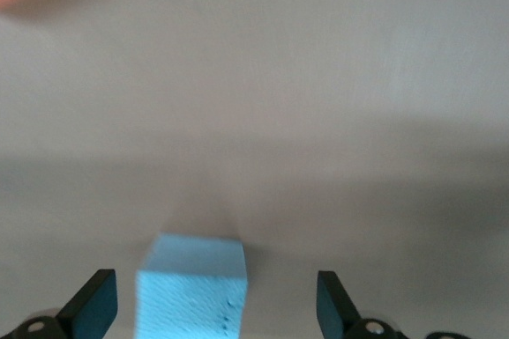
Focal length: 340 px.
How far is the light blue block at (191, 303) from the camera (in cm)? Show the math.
Real size ≈ 5.8 cm
Edge pixels: (136, 300), (244, 306)
Apparent size = √((244 - 136)² + (306 - 300)²) = 108 px
Depth = focal length · real size / apparent size = 340 · 5.8 / 108 = 18.3 cm
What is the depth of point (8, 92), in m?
0.226
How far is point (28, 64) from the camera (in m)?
0.224
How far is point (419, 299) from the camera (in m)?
0.257
